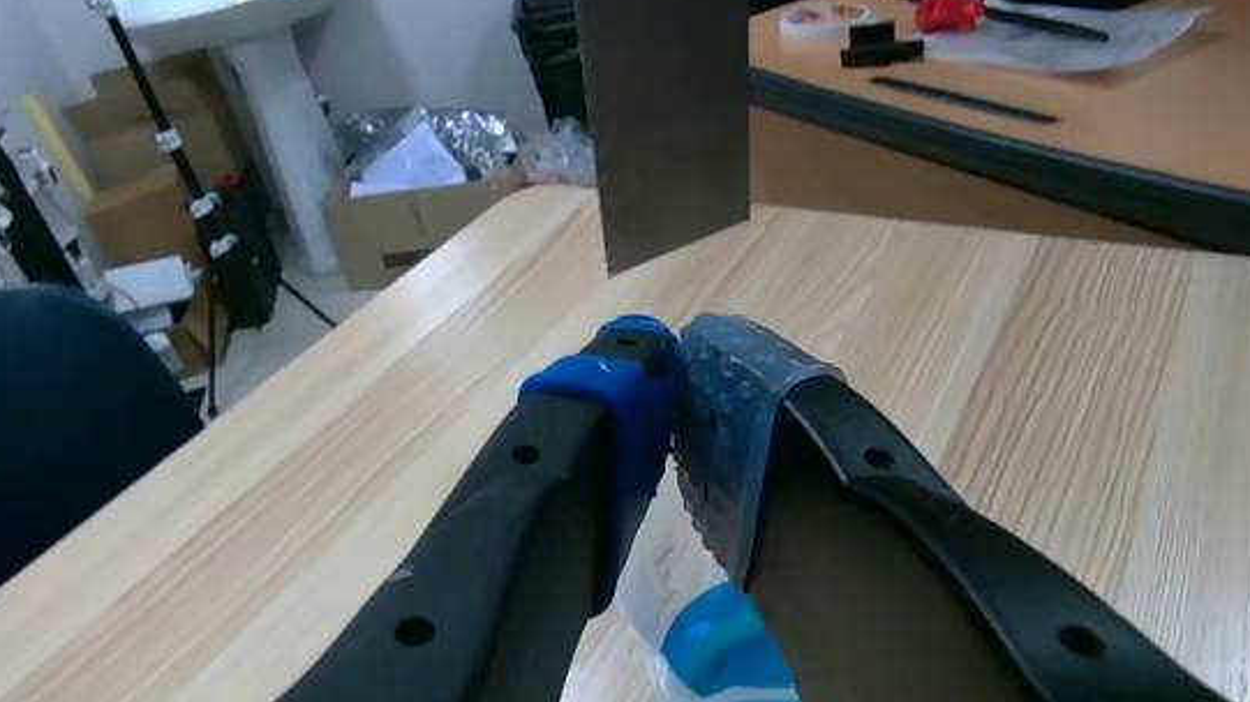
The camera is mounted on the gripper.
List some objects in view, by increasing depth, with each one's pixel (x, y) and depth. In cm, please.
tape roll: [809, 19]; 94.4 cm
cardboard box: [149, 218]; 215.3 cm
cardboard box: [116, 130]; 223.4 cm
cardboard box: [380, 239]; 223.6 cm

